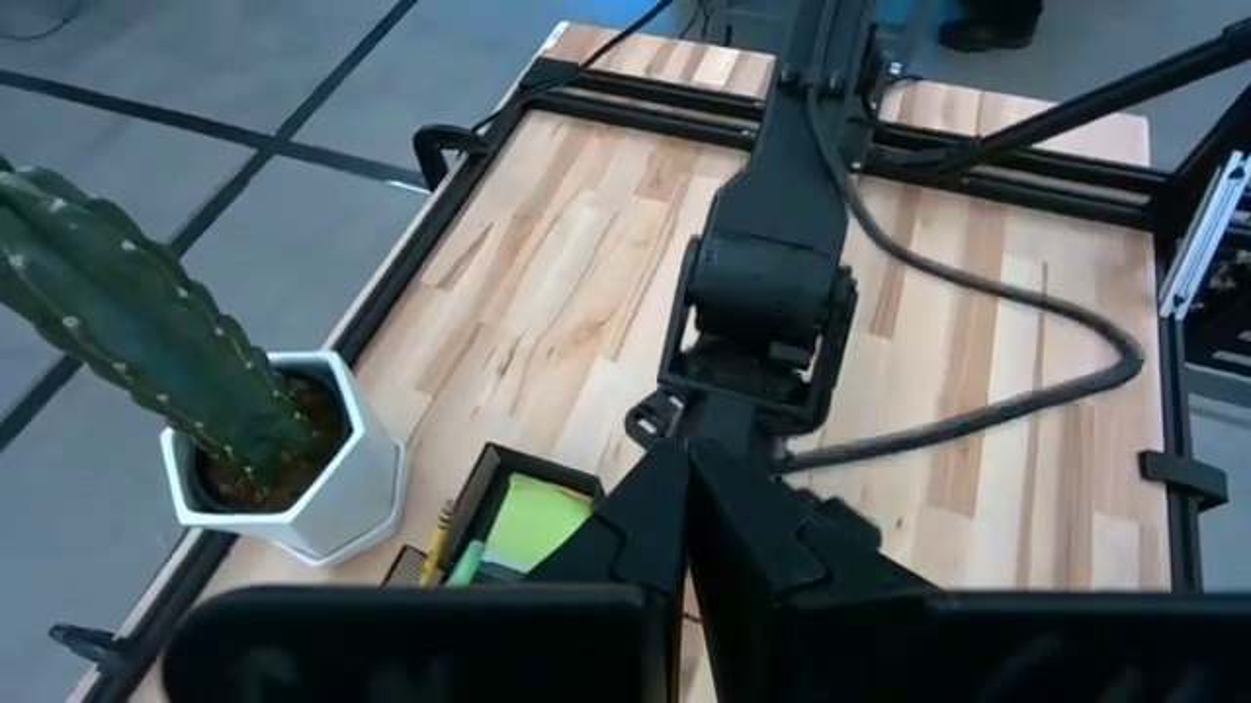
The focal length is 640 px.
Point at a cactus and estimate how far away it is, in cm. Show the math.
Location: (98, 284)
Opposite edges: (100, 374), (183, 270)
Size in pixels = √((183 − 100)² + (374 − 270)²) = 133 px
Actual size ≈ 6.7 cm
Distance from the camera = focal length × actual size / size in pixels = 640 × 6.7 / 133 = 32.2 cm
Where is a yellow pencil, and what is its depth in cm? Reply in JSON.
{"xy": [450, 504], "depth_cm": 54.6}
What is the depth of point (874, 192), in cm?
71.3
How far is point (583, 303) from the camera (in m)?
0.656
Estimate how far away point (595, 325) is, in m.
0.642
